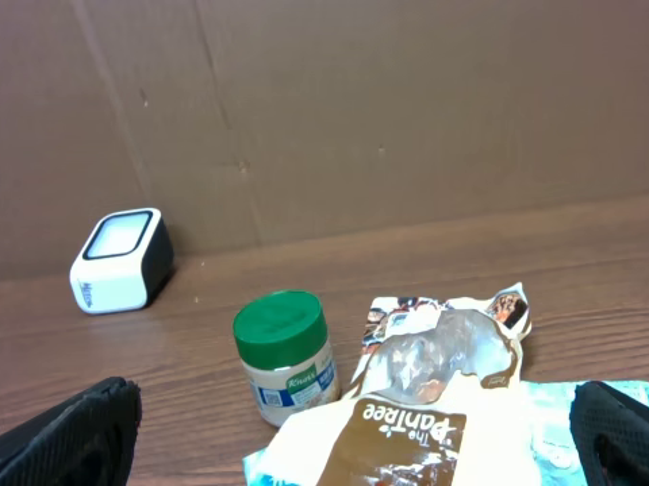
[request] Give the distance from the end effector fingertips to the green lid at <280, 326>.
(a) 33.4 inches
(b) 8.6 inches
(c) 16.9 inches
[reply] (b) 8.6 inches
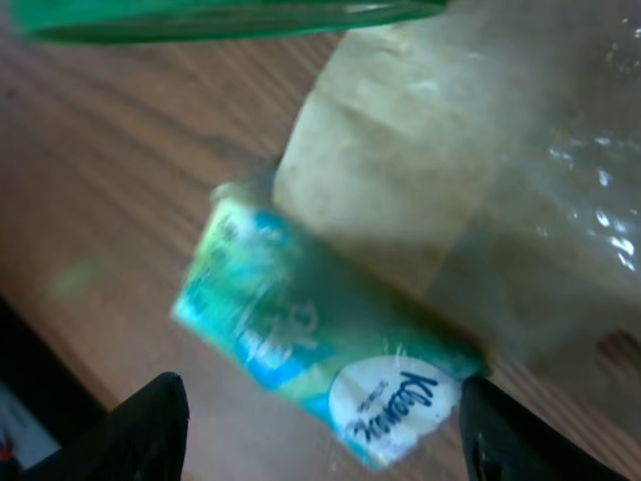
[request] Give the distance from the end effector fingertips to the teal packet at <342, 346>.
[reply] 0.5 inches
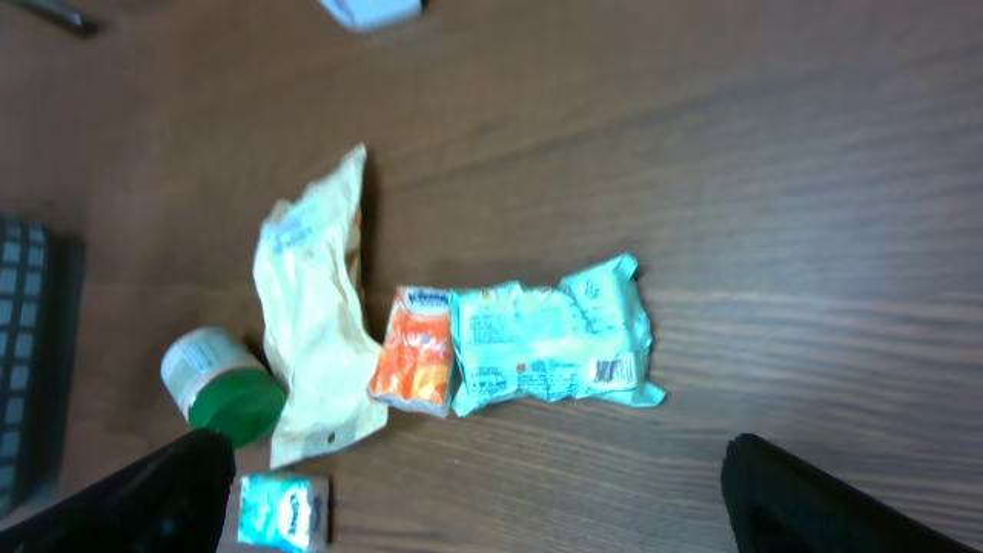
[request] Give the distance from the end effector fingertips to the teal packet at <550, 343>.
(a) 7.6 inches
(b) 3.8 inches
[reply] (a) 7.6 inches
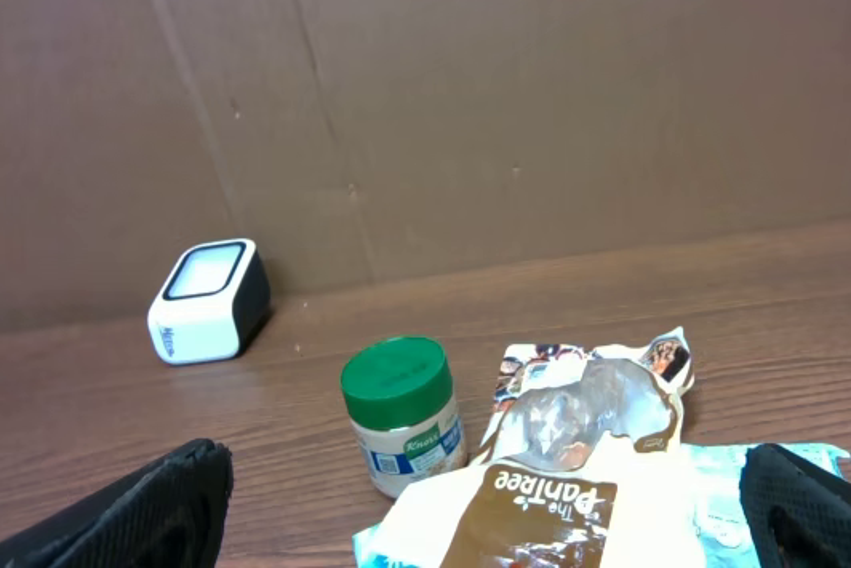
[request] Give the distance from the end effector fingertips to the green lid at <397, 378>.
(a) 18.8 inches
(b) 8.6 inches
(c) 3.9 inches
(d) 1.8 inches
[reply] (b) 8.6 inches
